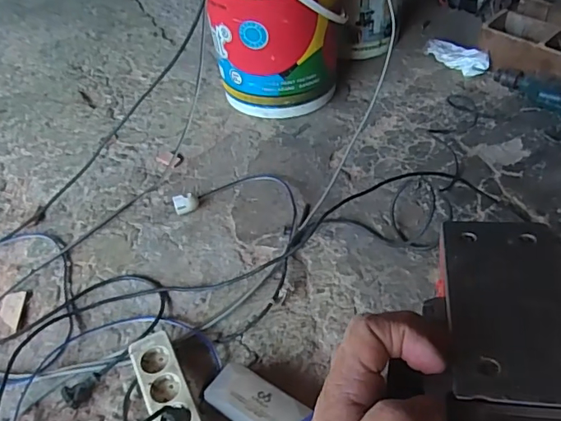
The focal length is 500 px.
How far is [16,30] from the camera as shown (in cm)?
157.8

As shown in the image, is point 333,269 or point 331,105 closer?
point 333,269

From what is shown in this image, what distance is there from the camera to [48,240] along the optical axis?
3.138ft

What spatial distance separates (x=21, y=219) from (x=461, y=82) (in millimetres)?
1007

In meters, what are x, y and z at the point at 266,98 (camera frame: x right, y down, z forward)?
(-0.027, -0.248, 1.106)

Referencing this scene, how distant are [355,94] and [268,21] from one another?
0.312 m

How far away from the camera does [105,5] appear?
1664mm

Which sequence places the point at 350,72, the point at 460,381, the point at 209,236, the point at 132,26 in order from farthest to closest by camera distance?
the point at 132,26, the point at 350,72, the point at 209,236, the point at 460,381

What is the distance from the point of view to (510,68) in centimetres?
112.5

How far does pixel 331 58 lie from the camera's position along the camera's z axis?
3.542 ft

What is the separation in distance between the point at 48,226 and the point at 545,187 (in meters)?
0.939

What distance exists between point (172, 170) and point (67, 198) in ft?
0.681

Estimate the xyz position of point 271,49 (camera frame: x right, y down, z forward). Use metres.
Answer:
(-0.017, -0.328, 1.015)

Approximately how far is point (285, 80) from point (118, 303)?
553 millimetres

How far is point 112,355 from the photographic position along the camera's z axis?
2.504 feet

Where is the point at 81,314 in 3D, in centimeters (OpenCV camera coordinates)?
(-31.5, 16.5, 83.0)

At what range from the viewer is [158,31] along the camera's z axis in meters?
1.505

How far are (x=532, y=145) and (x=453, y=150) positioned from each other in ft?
0.528

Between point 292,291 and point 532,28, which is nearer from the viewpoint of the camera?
point 292,291

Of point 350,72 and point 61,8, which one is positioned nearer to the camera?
point 350,72

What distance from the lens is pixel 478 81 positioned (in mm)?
1176

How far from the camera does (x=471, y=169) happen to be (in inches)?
37.60

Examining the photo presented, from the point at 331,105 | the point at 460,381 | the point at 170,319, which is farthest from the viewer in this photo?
the point at 331,105
